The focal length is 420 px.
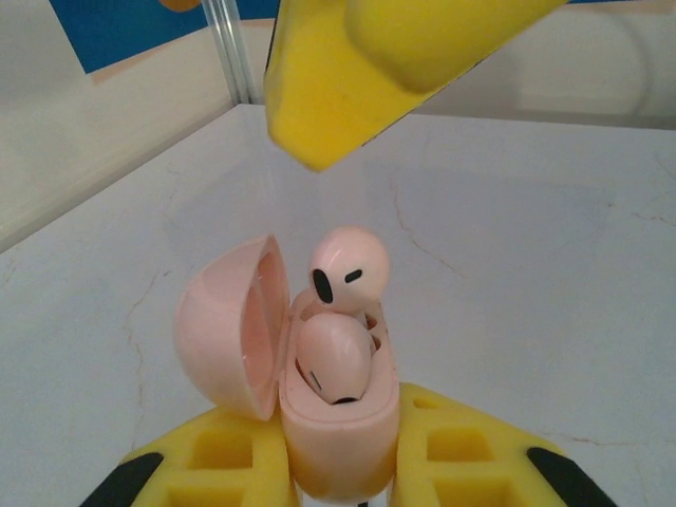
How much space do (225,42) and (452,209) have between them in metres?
0.55

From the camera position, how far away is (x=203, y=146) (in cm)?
63.1

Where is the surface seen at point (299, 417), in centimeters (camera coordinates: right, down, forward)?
(-0.6, 2.5, 6.3)

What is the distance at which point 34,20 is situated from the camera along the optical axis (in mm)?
488

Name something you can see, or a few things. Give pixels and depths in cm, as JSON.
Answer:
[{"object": "case", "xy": [338, 428], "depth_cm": 6.1}]

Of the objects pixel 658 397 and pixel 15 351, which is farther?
pixel 15 351

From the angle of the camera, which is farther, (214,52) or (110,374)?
(214,52)

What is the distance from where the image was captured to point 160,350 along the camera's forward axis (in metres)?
0.33

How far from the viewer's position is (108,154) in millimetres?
592

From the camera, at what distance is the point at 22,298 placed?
0.40 metres

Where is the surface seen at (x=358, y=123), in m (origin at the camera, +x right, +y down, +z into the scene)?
(0.003, -0.022, 0.070)

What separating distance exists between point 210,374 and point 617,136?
57.4 centimetres

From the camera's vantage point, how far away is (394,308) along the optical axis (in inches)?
12.90

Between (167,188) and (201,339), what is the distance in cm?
52.6

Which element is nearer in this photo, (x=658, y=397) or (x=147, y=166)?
(x=658, y=397)

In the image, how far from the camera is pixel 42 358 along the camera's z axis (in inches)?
13.21

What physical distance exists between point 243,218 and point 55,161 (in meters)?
0.28

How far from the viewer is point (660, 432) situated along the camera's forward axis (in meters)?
0.23
